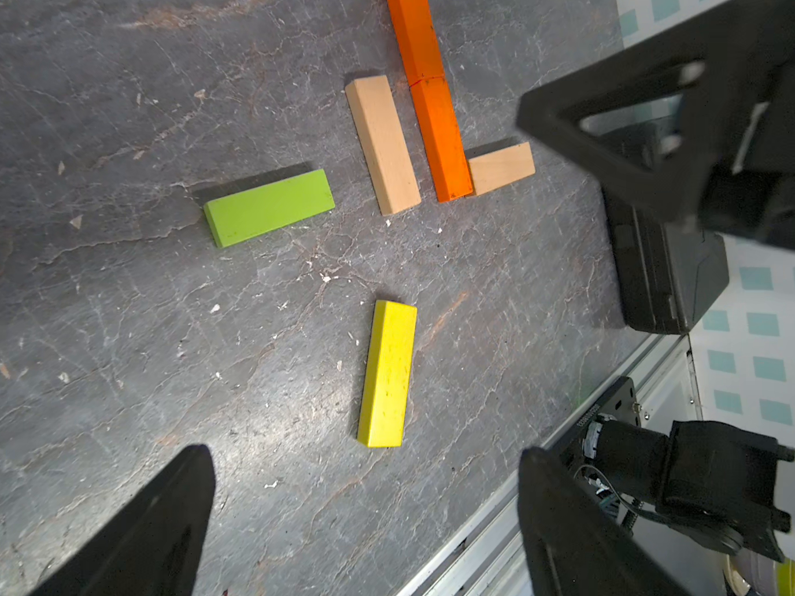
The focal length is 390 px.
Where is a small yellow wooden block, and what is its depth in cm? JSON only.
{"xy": [394, 319], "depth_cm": 26.6}
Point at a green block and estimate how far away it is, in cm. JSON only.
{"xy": [251, 213], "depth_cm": 21.7}
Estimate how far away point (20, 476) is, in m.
0.17
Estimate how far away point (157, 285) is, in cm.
20.0
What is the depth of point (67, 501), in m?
0.17
